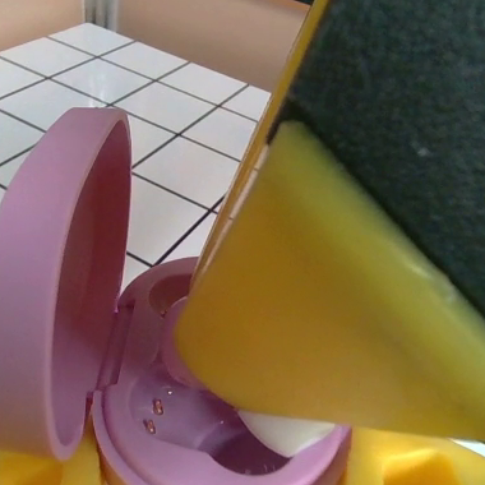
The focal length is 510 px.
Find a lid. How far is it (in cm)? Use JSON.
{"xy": [56, 250], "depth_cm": 5.2}
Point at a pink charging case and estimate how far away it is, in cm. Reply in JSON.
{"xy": [70, 352], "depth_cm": 7.9}
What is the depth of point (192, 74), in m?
0.723
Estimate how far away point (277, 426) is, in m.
0.066
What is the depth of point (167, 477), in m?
0.063
